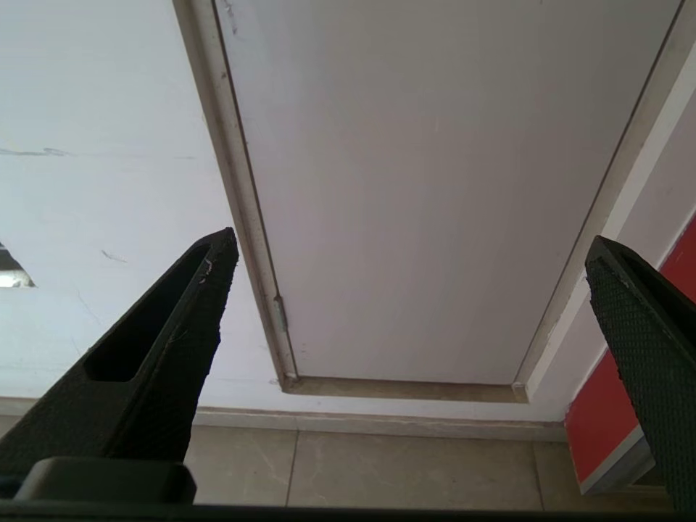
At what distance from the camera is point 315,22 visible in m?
0.535

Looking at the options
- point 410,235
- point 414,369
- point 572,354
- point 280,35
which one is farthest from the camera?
point 414,369

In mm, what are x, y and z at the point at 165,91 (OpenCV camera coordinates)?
(-220, -206, 581)

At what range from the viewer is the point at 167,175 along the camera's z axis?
2.203 feet

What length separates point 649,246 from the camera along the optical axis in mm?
681

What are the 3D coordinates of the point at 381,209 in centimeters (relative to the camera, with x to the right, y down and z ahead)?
(5.3, -8.1, 71.9)

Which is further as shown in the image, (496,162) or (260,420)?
(260,420)

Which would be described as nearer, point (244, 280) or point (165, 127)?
point (165, 127)

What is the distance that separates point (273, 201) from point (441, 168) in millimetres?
257

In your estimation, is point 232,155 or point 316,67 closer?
point 316,67

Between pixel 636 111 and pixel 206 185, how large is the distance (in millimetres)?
581

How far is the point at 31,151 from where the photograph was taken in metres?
0.660

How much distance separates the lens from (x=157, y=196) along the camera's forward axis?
2.301 feet

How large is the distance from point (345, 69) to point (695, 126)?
42.9 centimetres

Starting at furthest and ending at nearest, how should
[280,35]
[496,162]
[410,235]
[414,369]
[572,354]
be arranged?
[414,369], [572,354], [410,235], [496,162], [280,35]

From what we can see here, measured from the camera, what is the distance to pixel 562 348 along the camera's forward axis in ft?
2.921

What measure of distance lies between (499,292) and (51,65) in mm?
736

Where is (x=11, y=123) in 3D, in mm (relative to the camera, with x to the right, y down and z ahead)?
(-438, -179, 633)

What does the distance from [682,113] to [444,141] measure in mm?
283

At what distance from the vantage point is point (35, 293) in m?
0.896

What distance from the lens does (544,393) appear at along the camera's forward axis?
1.015 m

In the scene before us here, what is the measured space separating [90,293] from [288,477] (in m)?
0.616

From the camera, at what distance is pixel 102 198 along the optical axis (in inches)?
28.04
